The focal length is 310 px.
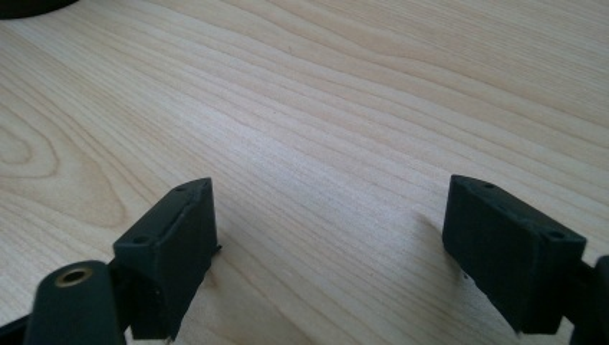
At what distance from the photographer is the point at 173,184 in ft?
0.381

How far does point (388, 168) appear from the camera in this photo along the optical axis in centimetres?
12.0

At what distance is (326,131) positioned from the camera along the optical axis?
0.419 feet

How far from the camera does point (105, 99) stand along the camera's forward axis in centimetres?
13.6

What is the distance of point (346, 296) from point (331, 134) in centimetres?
6.2

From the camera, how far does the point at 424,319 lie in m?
0.094

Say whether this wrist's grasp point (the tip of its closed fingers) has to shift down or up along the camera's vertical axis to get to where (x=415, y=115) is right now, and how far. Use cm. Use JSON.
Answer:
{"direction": "up", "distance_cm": 3.0}

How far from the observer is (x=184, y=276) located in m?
0.069

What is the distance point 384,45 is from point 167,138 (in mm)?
110

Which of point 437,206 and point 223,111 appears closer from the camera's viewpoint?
point 437,206

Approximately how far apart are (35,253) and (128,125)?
5.6cm

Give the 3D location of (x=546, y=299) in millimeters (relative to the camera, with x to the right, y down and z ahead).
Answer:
(48, 25, 61)

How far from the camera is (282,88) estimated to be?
13.9cm

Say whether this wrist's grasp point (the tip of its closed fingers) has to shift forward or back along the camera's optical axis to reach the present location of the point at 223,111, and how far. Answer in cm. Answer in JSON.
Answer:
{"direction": "forward", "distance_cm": 2.0}

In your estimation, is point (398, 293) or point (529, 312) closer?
point (529, 312)

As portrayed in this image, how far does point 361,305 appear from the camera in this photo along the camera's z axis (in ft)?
0.315

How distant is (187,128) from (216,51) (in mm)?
47

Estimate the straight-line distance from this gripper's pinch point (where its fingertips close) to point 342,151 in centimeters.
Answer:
1.9

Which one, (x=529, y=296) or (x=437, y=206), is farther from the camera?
(x=437, y=206)

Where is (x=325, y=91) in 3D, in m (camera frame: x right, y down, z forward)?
(0.009, -0.036, 0.138)

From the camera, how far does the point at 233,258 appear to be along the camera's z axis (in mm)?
103

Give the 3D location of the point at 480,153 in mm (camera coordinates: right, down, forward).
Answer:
(70, -8, 123)

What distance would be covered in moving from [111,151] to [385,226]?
10.9 centimetres

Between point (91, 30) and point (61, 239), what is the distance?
0.111 meters

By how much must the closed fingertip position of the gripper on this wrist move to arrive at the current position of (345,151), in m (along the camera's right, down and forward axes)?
(0.007, -0.015, 0.011)

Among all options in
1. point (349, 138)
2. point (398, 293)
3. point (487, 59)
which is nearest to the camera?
point (398, 293)

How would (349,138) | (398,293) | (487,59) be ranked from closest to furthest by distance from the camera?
1. (398,293)
2. (349,138)
3. (487,59)
